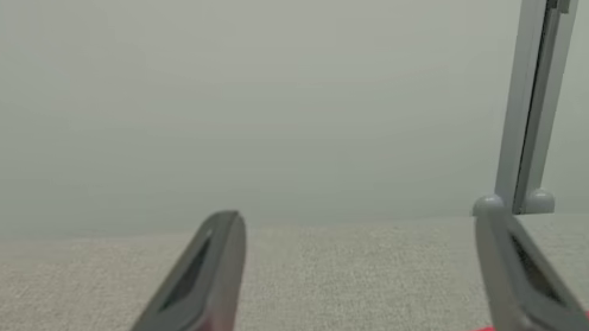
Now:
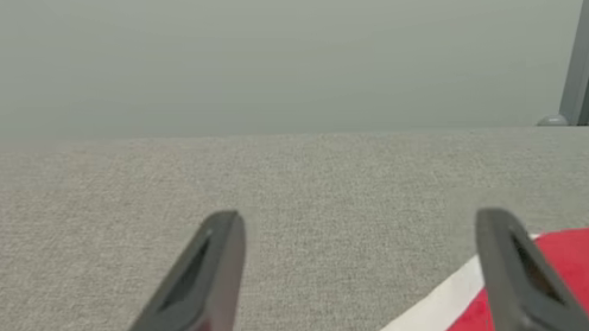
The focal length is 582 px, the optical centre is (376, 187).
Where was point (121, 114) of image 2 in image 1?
[70, 204]
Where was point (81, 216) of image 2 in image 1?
[13, 328]
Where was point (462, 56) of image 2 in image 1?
[400, 143]
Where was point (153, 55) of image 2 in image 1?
[102, 147]
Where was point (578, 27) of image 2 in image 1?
[507, 115]
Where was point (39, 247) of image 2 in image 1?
out of view
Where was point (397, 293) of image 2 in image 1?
out of view
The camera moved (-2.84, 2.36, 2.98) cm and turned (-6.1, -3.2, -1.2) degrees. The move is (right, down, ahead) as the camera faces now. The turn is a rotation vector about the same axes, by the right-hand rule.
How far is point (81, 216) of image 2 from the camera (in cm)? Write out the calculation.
Match in image 1: (13, 328)
Lens distortion: too large to triangulate
Depth by eye ≈ 29.6 cm
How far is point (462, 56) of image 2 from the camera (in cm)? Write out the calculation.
Match in image 1: (400, 143)
Lens distortion: small
Without the rotation = (400, 143) rotated by (6.1, 3.2, 1.2) degrees = (435, 80)
Shift in x = 435 − 462 = -27 px
Pixels from centre = 435 − 376 = 59 px
Depth = (focal length × move right − pixels from centre × move ahead) / shift = (582 × (-2.84) − 59 × 2.98) / (-27) = (-1652.88 − 175.82) / (-27) = -1828.7 / (-27) = 67.7 cm
